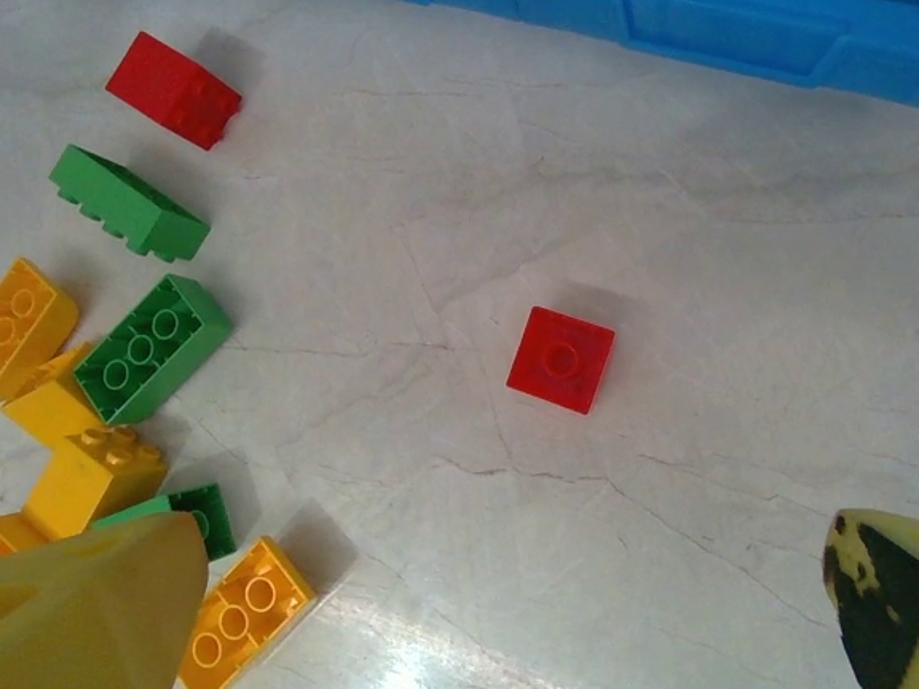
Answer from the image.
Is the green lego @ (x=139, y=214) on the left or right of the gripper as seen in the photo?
The answer is left.
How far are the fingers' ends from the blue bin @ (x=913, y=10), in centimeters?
Looks like 19 centimeters.
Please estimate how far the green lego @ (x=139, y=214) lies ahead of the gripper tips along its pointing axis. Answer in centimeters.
19 centimeters along the approach axis.
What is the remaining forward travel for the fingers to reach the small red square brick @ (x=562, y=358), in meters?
About 0.13 meters, forward only.
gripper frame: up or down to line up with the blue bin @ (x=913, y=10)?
In the gripper's own frame, pointing straight at the blue bin @ (x=913, y=10) requires the gripper to move up.
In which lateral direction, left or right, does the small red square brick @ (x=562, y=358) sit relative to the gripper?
My answer: right.
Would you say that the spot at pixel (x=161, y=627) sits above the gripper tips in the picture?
No.
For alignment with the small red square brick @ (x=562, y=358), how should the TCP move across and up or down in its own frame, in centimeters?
Shift 2 centimeters to the right and 5 centimeters down.
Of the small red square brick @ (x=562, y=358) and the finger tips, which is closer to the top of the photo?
The small red square brick @ (x=562, y=358) is nearer the top of the photo than the finger tips.
